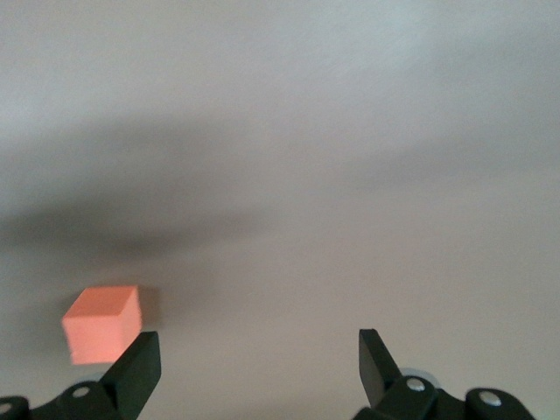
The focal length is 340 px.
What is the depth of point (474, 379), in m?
0.538
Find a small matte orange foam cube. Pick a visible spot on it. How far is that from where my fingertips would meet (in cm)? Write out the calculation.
Where the fingertips would meet: at (259, 334), depth ≈ 16.4 cm
Small matte orange foam cube: at (101, 323), depth ≈ 36.0 cm
Forward = object depth − fingertip depth = 36.0 − 16.4 = 19.6 cm
Right of the fingertips ≈ -18.2 cm
Down from the fingertips ≈ 6.0 cm
Total distance = √(forward² + right² + down²) = √(19.6² + (-18.2)² + 6.0²) = 27.4 cm
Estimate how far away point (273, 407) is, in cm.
52.2
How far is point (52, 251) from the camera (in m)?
0.397
